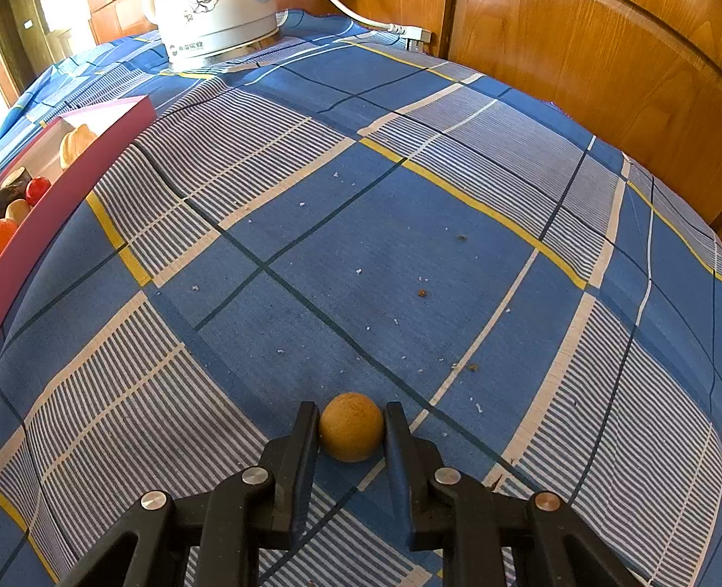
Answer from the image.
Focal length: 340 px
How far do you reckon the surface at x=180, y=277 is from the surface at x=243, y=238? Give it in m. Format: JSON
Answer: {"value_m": 0.038}
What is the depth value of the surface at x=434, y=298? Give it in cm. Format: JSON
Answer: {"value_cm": 15.1}
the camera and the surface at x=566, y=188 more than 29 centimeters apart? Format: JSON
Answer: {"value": false}
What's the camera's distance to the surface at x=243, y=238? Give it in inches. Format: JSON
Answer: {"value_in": 6.4}
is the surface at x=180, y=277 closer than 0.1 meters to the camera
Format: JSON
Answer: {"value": false}
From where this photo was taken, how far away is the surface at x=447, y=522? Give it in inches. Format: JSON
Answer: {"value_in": 2.4}
